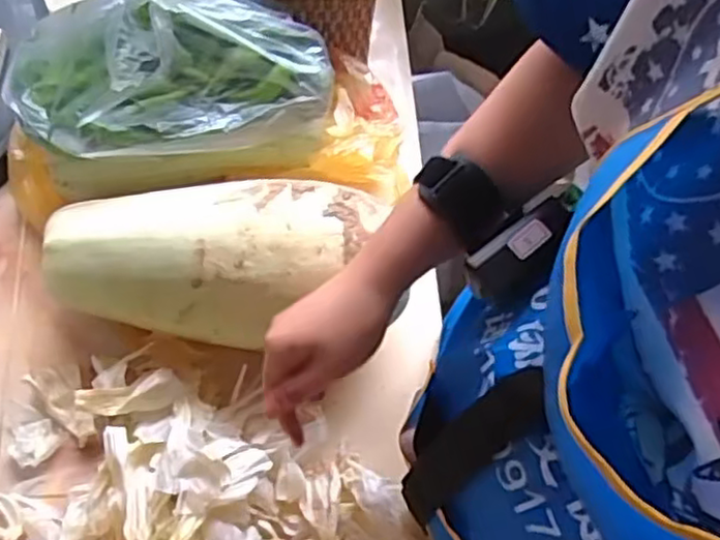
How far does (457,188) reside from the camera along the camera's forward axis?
0.425 m

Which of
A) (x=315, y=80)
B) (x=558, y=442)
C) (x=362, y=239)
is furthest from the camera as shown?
(x=315, y=80)

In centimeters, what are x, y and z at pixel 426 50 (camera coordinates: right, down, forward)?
(8.1, -28.5, 93.9)

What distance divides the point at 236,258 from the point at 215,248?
0.059 ft

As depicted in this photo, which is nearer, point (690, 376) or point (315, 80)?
point (690, 376)

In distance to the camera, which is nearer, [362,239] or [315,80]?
[362,239]

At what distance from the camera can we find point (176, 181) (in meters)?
0.650

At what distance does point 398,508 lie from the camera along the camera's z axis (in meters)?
0.551

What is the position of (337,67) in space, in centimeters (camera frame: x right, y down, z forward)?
(-2.5, -18.8, 66.4)

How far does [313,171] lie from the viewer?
63.1cm

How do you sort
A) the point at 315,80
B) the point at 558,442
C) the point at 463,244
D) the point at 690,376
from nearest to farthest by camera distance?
the point at 690,376 → the point at 558,442 → the point at 463,244 → the point at 315,80

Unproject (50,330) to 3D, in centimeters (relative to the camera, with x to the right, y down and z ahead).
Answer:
(-28.4, 5.5, 60.1)

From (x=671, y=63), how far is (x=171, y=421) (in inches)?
16.46

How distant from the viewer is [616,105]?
0.322 metres

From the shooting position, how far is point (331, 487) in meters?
0.553

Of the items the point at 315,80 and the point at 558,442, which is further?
the point at 315,80

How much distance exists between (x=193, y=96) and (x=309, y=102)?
99 millimetres

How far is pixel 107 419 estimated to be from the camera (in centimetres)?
56.2

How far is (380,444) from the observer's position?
595 mm

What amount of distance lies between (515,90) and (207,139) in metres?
0.268

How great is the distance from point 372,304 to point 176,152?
0.264 m

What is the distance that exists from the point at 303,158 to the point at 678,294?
1.427 feet

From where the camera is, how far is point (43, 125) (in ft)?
1.814
